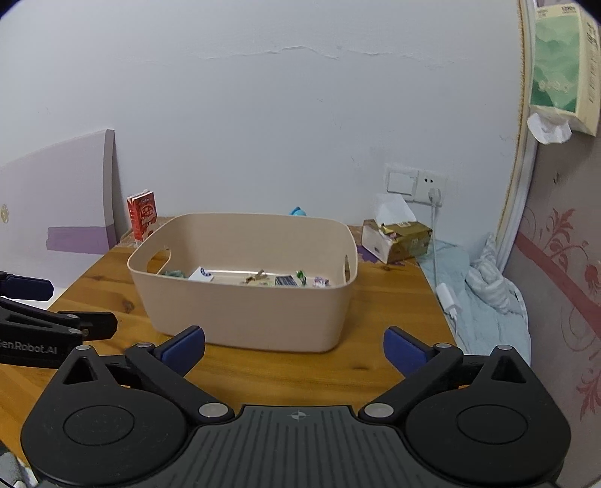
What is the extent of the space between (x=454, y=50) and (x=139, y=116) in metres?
0.870

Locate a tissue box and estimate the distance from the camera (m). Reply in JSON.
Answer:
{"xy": [400, 240], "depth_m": 0.547}

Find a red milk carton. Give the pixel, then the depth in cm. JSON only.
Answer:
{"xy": [143, 215], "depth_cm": 55.0}

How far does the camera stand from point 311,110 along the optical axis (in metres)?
0.605

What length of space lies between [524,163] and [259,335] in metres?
0.800

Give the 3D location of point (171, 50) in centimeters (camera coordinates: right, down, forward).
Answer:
(-33.7, -57.0, 52.8)

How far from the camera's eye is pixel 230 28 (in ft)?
1.640

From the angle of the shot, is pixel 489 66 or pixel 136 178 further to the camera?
pixel 136 178

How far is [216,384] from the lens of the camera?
1.009ft

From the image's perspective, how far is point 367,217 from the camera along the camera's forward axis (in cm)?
72.7

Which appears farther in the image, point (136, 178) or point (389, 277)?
point (136, 178)

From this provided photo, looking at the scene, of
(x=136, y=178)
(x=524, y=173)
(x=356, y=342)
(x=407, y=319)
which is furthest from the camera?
(x=136, y=178)

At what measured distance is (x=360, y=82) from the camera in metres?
0.557

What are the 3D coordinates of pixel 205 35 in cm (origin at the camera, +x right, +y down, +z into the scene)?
(-23.4, -58.6, 50.8)

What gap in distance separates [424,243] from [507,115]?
469 millimetres

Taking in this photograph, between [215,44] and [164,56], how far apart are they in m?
0.153

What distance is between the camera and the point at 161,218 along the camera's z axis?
0.760m

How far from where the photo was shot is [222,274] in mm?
505

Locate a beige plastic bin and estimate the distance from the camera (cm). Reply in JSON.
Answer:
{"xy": [244, 312], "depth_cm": 30.7}

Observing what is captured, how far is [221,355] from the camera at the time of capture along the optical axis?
1.145 ft

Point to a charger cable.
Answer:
(434, 233)
